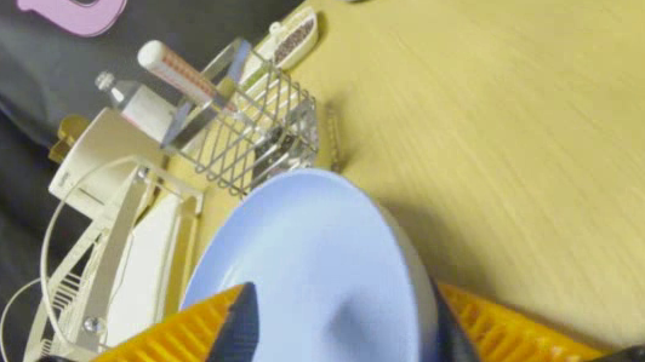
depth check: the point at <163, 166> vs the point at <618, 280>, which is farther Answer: the point at <163, 166>
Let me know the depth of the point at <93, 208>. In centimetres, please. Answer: 57.2 centimeters
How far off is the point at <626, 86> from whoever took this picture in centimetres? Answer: 14.4 centimeters
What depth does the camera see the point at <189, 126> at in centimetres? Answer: 21.9 centimeters
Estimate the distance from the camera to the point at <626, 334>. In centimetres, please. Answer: 9.3 centimeters
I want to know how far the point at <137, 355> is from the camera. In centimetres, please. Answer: 9.9 centimeters
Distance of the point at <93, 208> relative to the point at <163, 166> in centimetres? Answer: 15.8 centimeters
